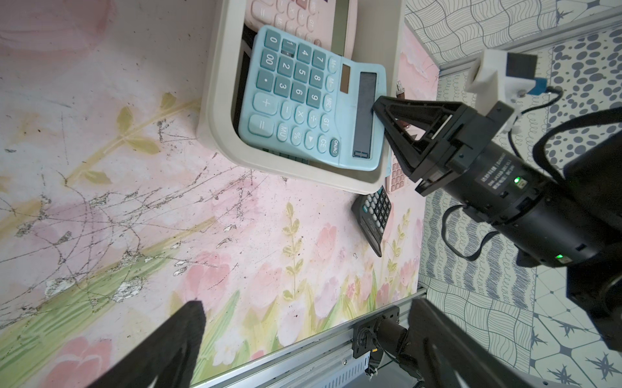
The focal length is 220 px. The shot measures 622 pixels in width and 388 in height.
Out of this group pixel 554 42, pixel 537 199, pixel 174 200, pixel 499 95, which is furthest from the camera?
pixel 554 42

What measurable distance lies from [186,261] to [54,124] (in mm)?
172

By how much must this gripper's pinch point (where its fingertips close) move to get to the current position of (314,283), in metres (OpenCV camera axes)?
(0.013, 0.114, 0.313)

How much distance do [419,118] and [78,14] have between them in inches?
13.25

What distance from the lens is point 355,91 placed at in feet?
0.841

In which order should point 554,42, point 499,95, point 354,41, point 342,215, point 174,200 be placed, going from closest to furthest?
point 499,95 → point 174,200 → point 354,41 → point 342,215 → point 554,42

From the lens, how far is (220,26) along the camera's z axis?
14.5 cm

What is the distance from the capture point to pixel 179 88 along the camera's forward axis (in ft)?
0.828

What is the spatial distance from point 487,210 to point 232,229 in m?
0.286

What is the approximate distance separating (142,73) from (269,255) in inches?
10.47

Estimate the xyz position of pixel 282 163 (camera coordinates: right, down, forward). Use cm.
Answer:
(-2.0, -2.0, 17.7)

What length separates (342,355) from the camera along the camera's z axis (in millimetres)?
465

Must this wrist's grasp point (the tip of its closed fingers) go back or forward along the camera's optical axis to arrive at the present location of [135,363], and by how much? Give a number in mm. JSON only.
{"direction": "back", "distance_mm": 32}

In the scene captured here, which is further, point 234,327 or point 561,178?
point 234,327

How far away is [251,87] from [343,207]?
30.2 centimetres

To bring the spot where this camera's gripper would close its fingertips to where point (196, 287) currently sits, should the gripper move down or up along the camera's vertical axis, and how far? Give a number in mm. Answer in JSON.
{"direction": "down", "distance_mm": 66}

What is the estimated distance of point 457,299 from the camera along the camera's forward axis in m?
0.694

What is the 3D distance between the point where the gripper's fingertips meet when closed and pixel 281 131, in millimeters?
162

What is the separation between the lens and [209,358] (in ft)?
0.949

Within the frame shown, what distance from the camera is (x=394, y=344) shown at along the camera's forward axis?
47.8cm

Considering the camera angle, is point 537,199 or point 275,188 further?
point 275,188

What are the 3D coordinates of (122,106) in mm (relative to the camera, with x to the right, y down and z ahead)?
(-187, -78, 221)

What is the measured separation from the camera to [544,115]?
1.946 feet

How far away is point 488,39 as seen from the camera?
25.50 inches

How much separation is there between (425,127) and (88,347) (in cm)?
39.8

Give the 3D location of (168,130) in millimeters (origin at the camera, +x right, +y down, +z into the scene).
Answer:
(-157, -63, 248)

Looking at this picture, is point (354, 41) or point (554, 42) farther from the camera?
point (554, 42)
